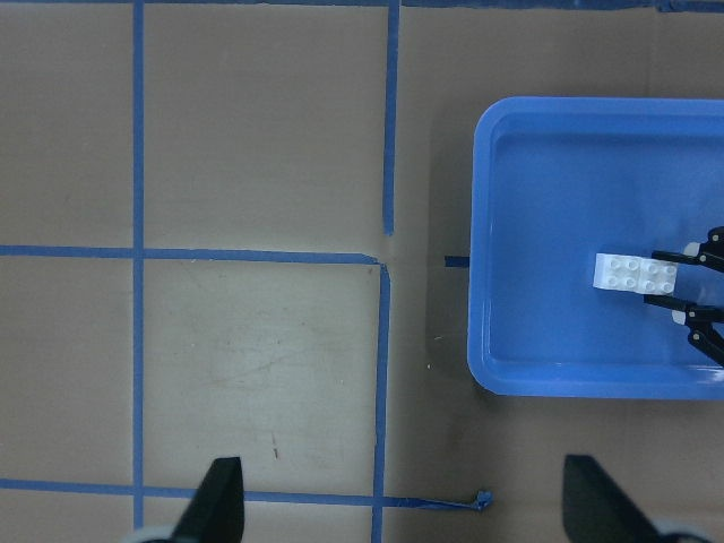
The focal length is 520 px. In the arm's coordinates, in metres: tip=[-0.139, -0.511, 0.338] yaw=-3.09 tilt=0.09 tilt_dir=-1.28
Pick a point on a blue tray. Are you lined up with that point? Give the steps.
Blue tray: at (582, 178)
Spot straight below the gripper: (388, 323)
Error right in the picture ≈ 0.183 m
Error up in the picture ≈ 0.135 m
Picture right, in the arm's axes = (cos(yaw), sin(yaw)) = (cos(-3.09), sin(-3.09)) = (-0.999, -0.052)
Picture up, in the arm's axes = (-sin(yaw), cos(yaw)) = (0.052, -0.999)
Move = error right × picture right + error up × picture up = 0.183 × (-0.999, -0.052) + 0.135 × (0.052, -0.999) = (-0.176, -0.144) m
New position = tip + move = (-0.139, -0.511) + (-0.176, -0.144) = (-0.315, -0.655) m
Length of the move = √((-0.176)² + (-0.144)²) = 0.227 m
Lined up (within 0.02 m)? 0.227 ≥ 0.02, so no
